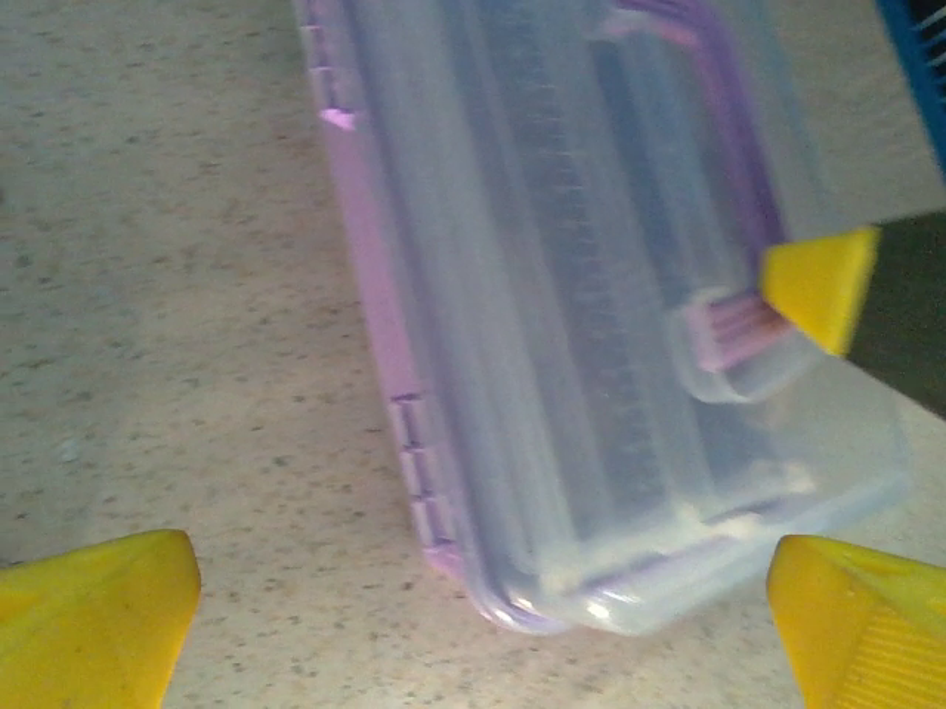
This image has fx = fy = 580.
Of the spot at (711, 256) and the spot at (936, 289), the spot at (936, 289) is higher.
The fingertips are 155 millimetres off the floor.
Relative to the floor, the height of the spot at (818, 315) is 144 millimetres.
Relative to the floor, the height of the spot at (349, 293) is 0 millimetres.
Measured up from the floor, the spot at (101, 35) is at 0 millimetres.
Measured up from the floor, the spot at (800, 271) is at 139 millimetres.
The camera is 244 millimetres above the floor.
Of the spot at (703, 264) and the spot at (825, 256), the spot at (703, 264) is lower.
